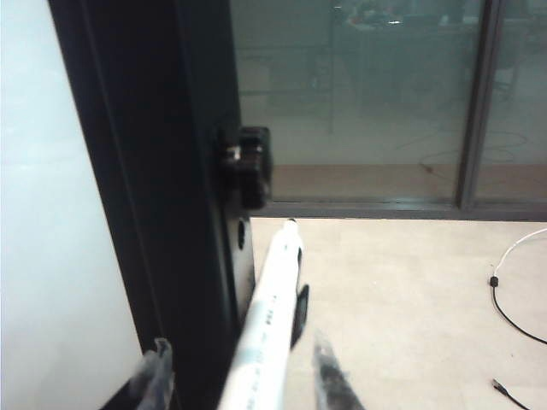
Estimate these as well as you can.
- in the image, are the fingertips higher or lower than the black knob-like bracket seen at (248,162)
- Lower
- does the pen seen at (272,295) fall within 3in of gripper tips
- Yes
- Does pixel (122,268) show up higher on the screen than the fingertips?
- Yes
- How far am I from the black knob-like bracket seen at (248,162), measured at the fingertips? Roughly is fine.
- 5cm
